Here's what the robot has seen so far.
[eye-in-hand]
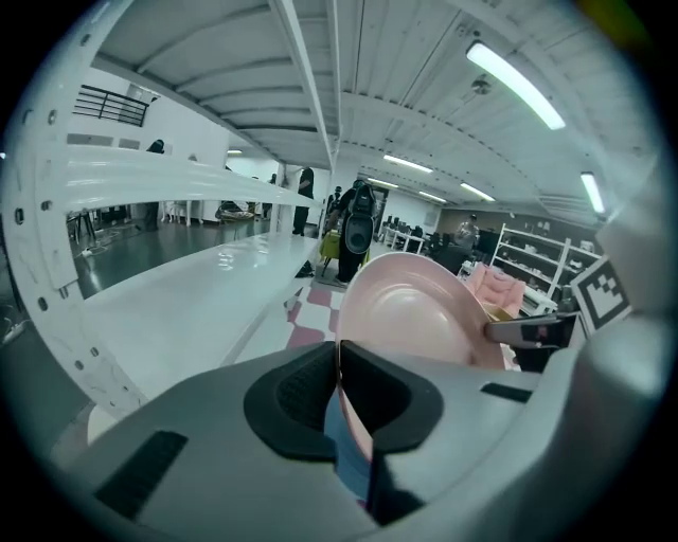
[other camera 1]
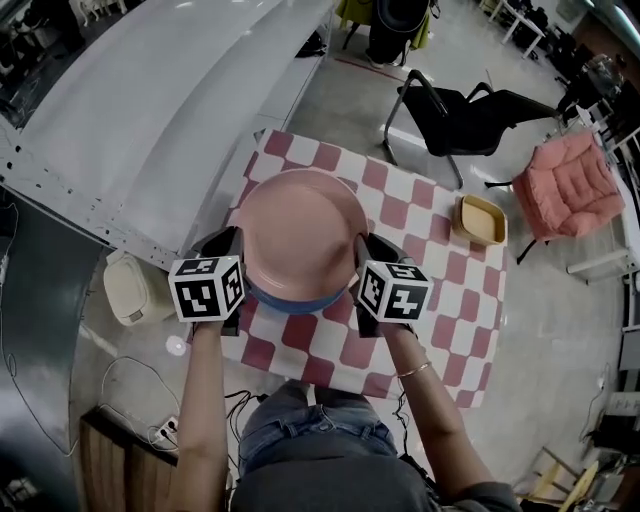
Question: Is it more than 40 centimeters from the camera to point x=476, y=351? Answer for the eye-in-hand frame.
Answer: No.

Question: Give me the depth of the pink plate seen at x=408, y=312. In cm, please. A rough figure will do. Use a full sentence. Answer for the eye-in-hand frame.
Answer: By my estimate, the pink plate seen at x=408, y=312 is 17 centimeters from the camera.

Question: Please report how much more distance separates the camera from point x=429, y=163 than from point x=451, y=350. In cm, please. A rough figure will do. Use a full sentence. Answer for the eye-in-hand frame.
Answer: How much farther point x=429, y=163 is than point x=451, y=350 from the camera: 332 centimeters.

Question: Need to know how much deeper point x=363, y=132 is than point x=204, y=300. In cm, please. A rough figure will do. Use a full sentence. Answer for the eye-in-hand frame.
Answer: Compared with point x=204, y=300, point x=363, y=132 is farther from the lens by 247 centimeters.

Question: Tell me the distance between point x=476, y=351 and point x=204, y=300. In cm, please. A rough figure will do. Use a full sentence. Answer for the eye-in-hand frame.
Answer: Measured point to point, point x=476, y=351 and point x=204, y=300 are 68 centimeters apart.

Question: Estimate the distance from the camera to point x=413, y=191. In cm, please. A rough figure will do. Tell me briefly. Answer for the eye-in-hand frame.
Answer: The z-distance from the camera to point x=413, y=191 is 478 centimeters.

